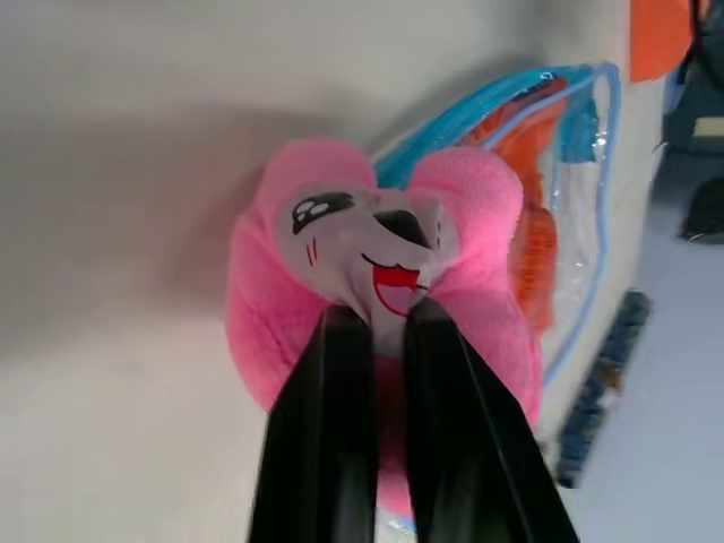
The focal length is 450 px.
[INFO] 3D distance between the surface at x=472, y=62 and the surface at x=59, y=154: 177 millimetres
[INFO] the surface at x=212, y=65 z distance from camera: 118 millimetres
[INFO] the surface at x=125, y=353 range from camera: 120 millimetres
